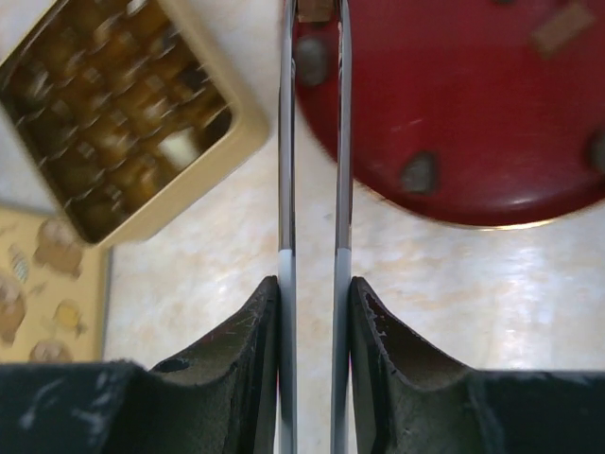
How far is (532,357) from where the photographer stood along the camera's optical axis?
0.959 feet

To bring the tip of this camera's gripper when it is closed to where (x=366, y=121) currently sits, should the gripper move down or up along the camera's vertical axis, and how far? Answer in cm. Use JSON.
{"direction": "up", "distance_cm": 10.4}

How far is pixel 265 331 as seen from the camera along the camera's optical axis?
0.314ft

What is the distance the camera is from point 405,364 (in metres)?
0.07

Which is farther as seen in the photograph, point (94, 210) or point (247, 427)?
point (94, 210)

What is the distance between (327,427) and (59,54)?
39.6 cm

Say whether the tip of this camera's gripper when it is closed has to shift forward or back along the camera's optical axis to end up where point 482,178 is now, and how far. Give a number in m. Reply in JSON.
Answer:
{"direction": "forward", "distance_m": 0.143}

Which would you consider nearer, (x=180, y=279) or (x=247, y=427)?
(x=247, y=427)

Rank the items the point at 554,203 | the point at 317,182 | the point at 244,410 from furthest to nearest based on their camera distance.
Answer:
1. the point at 317,182
2. the point at 554,203
3. the point at 244,410

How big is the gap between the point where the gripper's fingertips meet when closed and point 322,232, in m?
0.19

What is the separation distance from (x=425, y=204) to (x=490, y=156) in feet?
0.19

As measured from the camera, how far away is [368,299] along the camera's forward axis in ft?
0.38

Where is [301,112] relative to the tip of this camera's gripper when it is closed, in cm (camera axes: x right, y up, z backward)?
(-0.7, 11.0, -16.7)

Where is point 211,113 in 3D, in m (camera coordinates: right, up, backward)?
(-0.073, 0.091, -0.335)

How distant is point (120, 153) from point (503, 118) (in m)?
0.30

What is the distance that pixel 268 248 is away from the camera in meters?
0.36

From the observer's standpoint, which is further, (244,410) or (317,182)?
(317,182)

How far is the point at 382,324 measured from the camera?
0.10 metres

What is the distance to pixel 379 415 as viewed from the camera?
6.9 cm

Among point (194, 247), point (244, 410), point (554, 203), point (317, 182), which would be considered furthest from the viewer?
point (194, 247)

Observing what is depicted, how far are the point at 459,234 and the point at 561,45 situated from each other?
0.470ft

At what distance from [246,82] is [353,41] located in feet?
0.32

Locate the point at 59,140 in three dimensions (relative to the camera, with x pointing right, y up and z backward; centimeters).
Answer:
(-21.0, 7.5, -36.6)

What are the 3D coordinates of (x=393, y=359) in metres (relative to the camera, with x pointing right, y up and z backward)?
(0.017, -0.025, -0.076)

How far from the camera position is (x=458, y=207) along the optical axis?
298 millimetres

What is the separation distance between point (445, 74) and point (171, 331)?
32.8 cm

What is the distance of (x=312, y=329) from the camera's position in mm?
348
